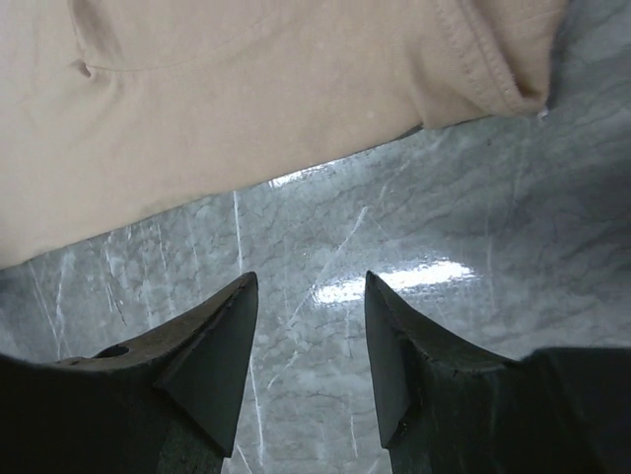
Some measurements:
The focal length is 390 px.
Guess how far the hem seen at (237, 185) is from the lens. around 22.5 centimetres
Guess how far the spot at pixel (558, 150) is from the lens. around 14.3 centimetres
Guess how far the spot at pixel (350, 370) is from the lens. around 22.3 centimetres
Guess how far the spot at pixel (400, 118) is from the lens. around 16.8 centimetres
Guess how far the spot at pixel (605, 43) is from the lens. around 12.9 centimetres
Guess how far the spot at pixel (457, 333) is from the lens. around 18.4 centimetres
